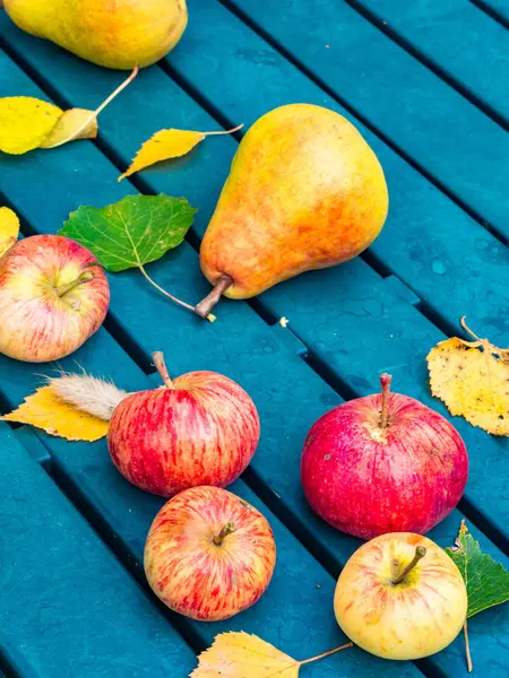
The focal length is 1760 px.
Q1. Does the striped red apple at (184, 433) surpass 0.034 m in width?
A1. Yes.

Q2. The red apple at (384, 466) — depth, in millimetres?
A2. 741 mm.

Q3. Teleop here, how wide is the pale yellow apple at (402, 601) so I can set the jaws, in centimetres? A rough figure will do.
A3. 5 cm.

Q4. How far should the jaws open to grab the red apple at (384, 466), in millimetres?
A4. 71 mm.

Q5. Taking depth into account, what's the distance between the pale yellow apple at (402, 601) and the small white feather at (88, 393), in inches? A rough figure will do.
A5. 7 in.

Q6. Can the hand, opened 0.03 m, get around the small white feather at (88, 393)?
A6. Yes.

